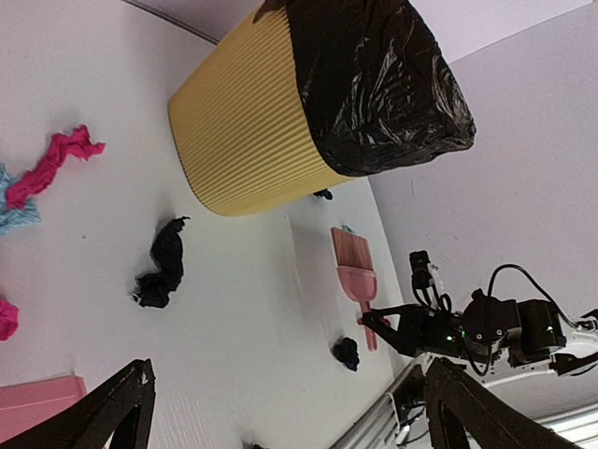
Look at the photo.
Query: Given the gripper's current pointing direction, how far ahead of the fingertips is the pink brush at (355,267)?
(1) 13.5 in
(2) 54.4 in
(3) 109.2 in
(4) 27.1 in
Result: 1
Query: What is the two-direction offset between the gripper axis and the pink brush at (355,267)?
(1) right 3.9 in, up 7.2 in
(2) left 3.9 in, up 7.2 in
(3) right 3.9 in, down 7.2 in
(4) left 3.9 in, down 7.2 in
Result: 3
